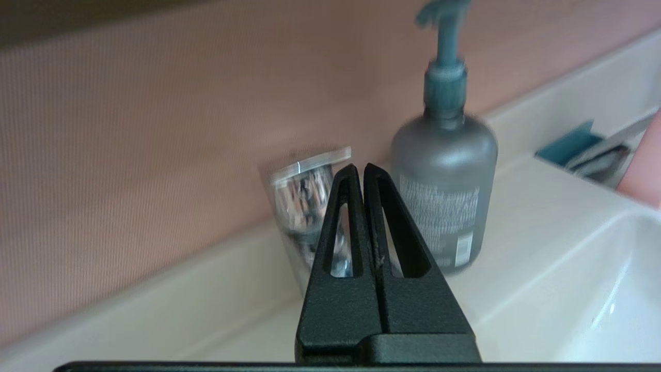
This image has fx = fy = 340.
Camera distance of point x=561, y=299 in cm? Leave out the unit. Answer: 30.6
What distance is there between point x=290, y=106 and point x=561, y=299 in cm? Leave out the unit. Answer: 29.7
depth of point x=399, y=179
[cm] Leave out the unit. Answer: 25.0
